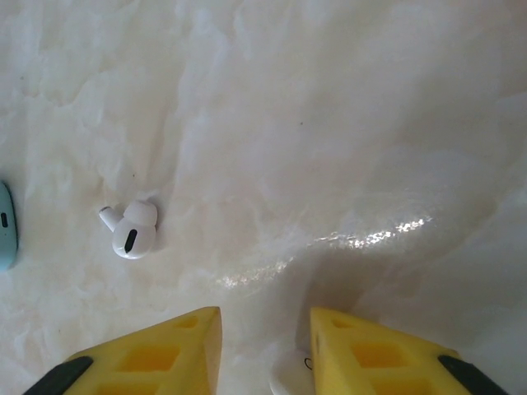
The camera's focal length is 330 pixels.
* **the white earbud at (290, 379) L-R distance from jaws (centimetres):** 0.8 right
* **the white earbud at (290, 379) distance to camera (centimetres):** 10.4
* **wrist frame vert delta from the tool axis to the white earbud at (290, 379) (centimetres):** 2.5 down
